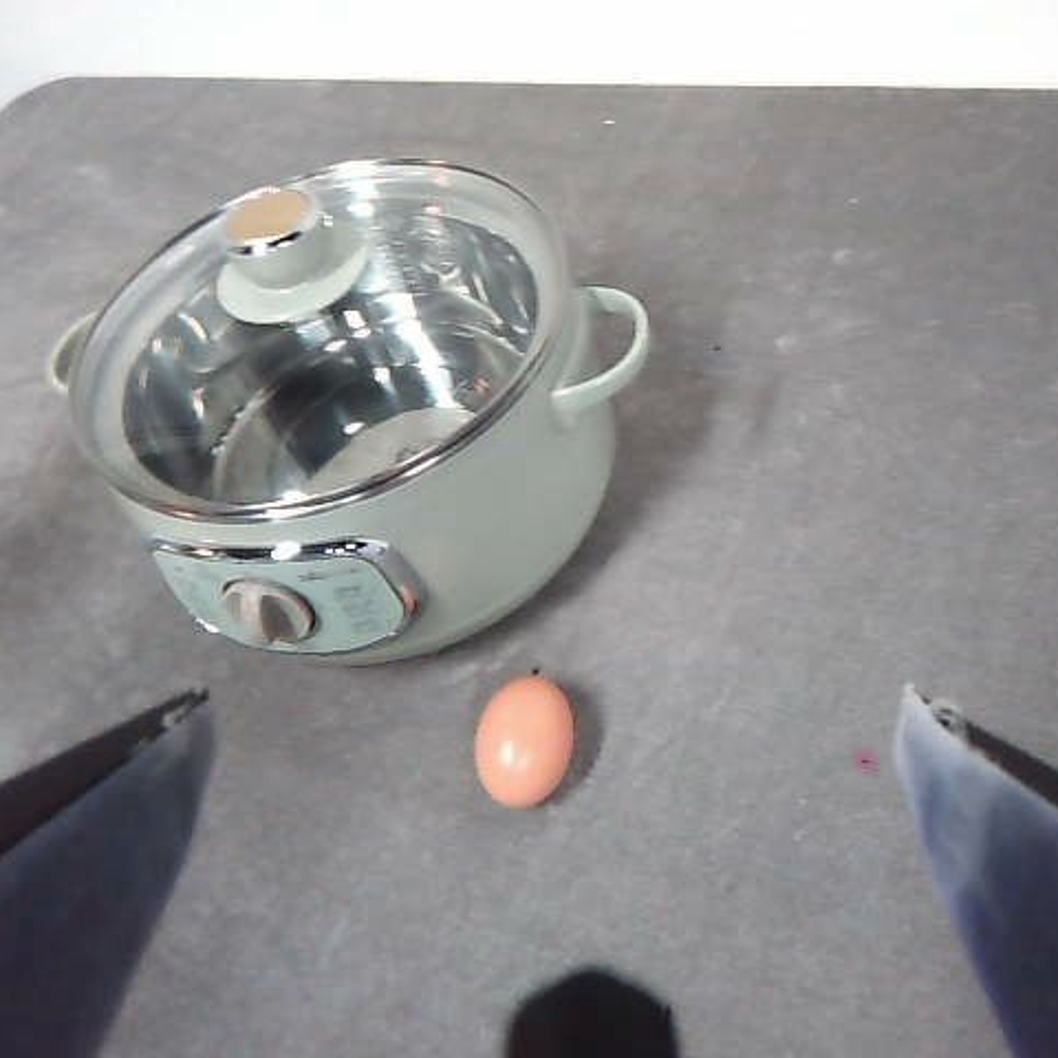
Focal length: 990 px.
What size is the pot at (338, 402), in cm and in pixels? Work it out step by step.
Actual span ≈ 21.5 cm
Edge pixels: (149, 545), (570, 279)
Span in the image = √((570 − 149)² + (545 − 279)²) = 498 px
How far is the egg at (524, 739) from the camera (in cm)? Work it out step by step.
Actual span ≈ 5.5 cm
Edge pixels: (524, 677), (524, 805)
Span in the image = 805 − 677 = 128 px
Distance = focal length × actual span / span in the image = 990 × 5.5 / 128 = 42.5 cm
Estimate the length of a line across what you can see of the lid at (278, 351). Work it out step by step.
Actual span ≈ 23.2 cm
Edge pixels: (73, 420), (560, 258)
Span in the image = √((560 − 73)² + (420 − 258)²) = 513 px
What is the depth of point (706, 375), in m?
0.576
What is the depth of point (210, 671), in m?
0.516
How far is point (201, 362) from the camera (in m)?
0.505
